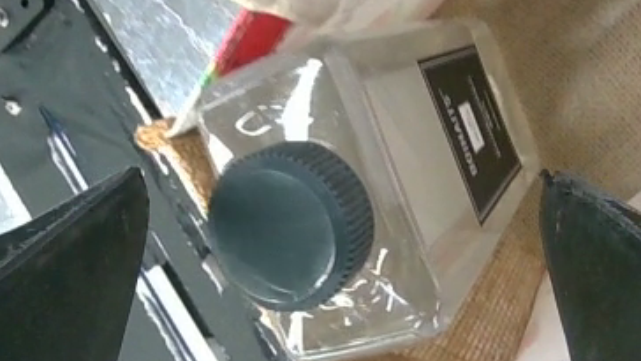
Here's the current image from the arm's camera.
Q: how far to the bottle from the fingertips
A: about 1.1 cm
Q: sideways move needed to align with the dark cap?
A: 1.0 cm to the left
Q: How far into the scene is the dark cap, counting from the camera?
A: about 14.0 cm
